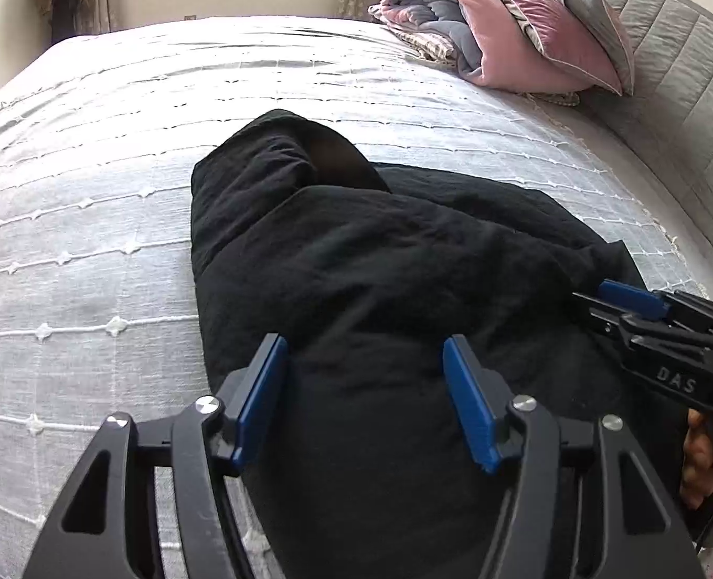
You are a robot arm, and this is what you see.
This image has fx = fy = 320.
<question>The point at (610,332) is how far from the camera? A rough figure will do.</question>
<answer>That's 0.13 m.</answer>
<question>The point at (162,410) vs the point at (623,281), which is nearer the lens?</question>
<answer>The point at (162,410) is closer.</answer>
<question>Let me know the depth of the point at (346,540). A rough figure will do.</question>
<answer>Somewhere near 0.09 m.</answer>
